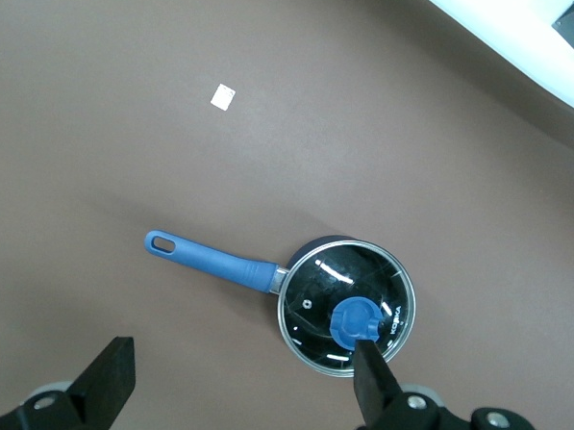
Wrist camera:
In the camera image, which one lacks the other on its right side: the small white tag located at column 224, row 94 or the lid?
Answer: the lid
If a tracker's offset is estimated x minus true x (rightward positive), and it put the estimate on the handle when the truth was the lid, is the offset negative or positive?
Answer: negative
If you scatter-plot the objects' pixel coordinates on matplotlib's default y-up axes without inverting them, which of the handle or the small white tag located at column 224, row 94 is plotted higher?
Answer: the handle
